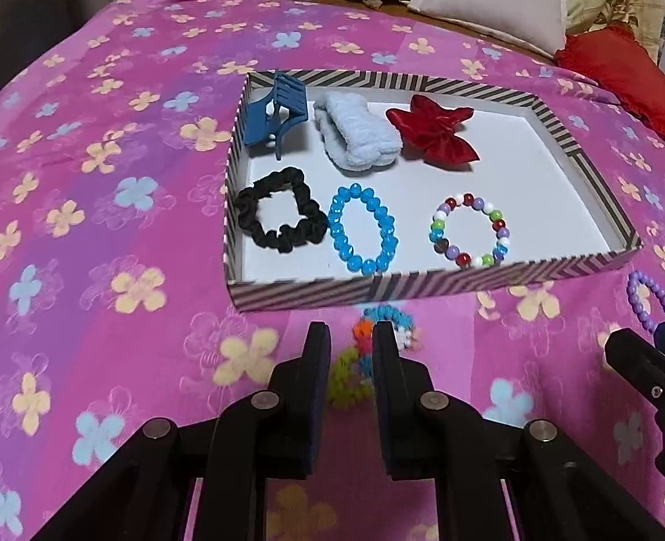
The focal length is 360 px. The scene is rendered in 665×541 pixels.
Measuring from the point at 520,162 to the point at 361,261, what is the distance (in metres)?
0.213

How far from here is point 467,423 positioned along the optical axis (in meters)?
0.071

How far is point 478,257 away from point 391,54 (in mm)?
338

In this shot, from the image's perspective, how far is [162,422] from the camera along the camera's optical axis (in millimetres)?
73

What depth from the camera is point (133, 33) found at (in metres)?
0.414

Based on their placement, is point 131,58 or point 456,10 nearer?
point 131,58

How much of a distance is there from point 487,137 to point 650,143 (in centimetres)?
41.8

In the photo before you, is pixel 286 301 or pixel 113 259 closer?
pixel 286 301

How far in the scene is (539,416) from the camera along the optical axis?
182 mm

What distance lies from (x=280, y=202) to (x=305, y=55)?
0.870 ft

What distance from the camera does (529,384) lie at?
0.193 metres

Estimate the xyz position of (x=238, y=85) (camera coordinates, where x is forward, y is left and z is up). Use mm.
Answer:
(343, 106, 201)

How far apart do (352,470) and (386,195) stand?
0.193 m

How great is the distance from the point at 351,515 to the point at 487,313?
0.500 feet

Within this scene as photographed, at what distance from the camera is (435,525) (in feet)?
0.489

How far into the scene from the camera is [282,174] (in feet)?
0.810

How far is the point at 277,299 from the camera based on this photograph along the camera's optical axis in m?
0.195

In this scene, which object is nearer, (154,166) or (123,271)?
(123,271)

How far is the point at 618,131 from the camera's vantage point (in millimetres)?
399

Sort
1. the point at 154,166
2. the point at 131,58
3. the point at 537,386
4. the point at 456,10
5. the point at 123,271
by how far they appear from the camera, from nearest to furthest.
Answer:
the point at 537,386
the point at 123,271
the point at 154,166
the point at 131,58
the point at 456,10

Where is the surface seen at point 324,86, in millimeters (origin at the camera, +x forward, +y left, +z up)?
(311, 10, 177)

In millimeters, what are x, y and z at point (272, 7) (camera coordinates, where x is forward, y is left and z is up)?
(508, 118, 472)

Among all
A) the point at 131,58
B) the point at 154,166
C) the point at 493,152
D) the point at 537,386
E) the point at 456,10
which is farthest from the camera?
the point at 456,10
